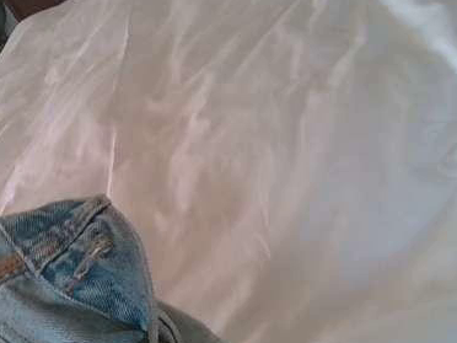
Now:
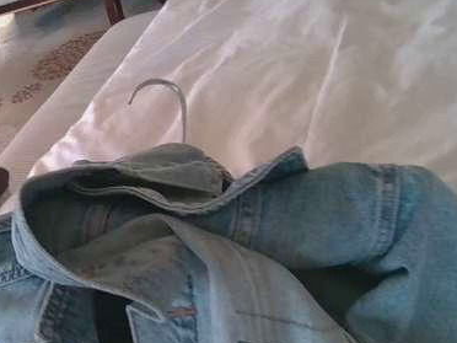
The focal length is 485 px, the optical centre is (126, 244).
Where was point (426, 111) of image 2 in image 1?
[212, 238]
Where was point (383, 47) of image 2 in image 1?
[156, 157]
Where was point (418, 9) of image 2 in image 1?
[181, 102]
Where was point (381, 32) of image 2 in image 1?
[151, 138]
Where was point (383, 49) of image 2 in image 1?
[156, 160]
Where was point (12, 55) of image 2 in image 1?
out of view
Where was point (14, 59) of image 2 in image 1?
out of view
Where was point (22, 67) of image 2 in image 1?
out of view
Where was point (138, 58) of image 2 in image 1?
out of view
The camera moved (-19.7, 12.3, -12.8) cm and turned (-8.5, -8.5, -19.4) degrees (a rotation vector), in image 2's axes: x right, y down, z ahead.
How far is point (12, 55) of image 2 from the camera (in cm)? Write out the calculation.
Match in image 1: out of view, so can't triangulate
Depth by eye ≈ 348.0 cm
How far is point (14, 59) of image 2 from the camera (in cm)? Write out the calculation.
Match in image 1: out of view, so can't triangulate
Depth by eye ≈ 339.9 cm
